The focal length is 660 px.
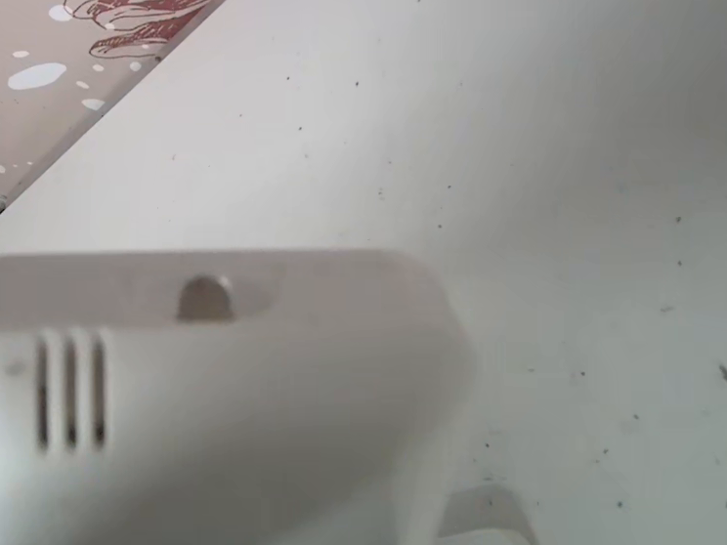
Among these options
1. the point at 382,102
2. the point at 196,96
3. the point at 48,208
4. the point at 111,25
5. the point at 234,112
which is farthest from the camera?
the point at 48,208

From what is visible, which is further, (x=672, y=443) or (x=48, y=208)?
(x=48, y=208)

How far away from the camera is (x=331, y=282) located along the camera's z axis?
0.07 meters

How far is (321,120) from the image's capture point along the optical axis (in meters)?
0.34

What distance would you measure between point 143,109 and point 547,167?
1.071ft

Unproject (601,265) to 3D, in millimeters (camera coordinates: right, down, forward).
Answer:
(73, -3, 244)

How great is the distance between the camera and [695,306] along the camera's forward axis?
0.742 ft

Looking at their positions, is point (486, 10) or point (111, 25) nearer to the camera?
point (486, 10)

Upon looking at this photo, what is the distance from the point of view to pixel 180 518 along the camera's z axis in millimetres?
64

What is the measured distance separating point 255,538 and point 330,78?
0.30 meters

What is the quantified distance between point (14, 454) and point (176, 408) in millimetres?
15

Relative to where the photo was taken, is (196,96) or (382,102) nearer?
(382,102)

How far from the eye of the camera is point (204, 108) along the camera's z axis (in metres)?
0.42

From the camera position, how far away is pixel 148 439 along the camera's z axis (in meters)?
0.06

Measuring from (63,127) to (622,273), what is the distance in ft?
1.79

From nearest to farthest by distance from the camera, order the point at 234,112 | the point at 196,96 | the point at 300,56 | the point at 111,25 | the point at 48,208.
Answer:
the point at 300,56
the point at 234,112
the point at 196,96
the point at 111,25
the point at 48,208

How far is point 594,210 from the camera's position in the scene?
0.816ft

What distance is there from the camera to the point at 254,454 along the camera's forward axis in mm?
63

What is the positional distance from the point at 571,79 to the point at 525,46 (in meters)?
0.02

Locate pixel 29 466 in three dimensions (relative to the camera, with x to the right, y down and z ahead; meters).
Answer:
(-0.030, 0.017, 0.056)

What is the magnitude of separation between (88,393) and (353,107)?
0.29m

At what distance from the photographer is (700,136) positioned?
0.23 m

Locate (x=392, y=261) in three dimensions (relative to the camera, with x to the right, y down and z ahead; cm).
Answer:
(0.2, -0.1, 7.0)
